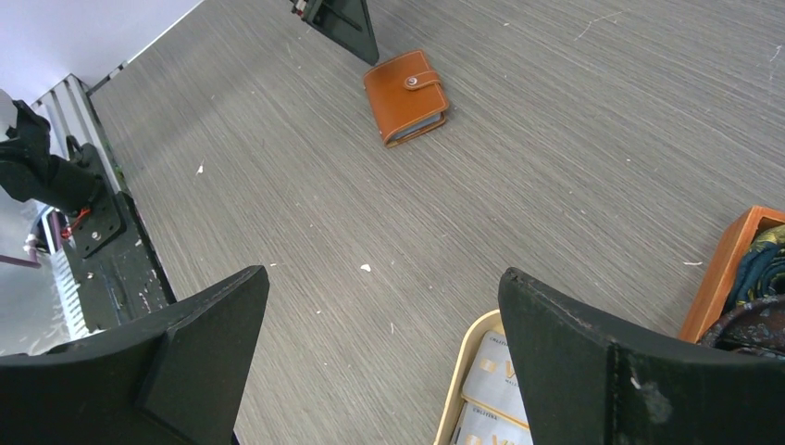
Prompt: Is the tray at (489, 322) located at the right of the gripper, in this picture? Write 1 for yes and 0 for no.
Response: 1

Prompt: In which direction and by how much should the end effector translate sideways to align with the brown card holder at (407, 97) (centimetres)?
Response: right 2.6

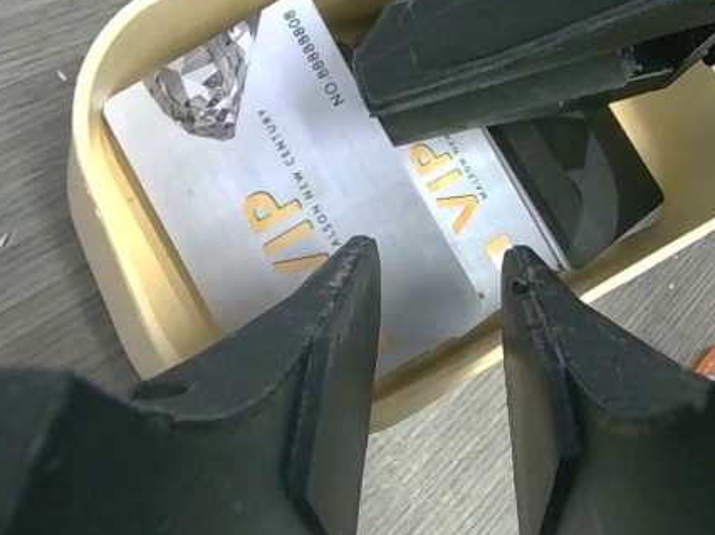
Prompt: Is the cream oval tray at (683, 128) located at the right of the gripper, in this picture? Write 1 for yes and 0 for no.
Response: 1

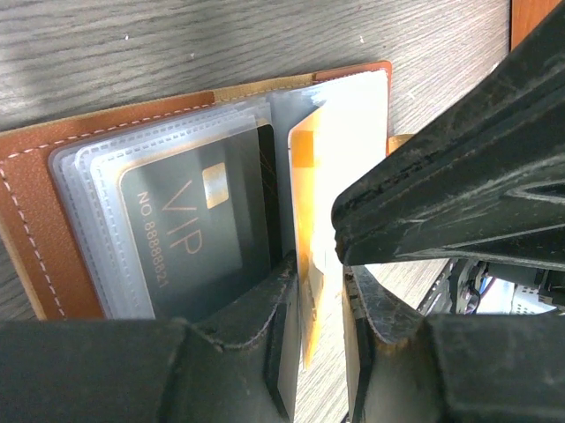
Prompt: Is the black VIP card located at the right of the gripper, in this picture? Write 1 for yes and 0 for no.
Response: 0

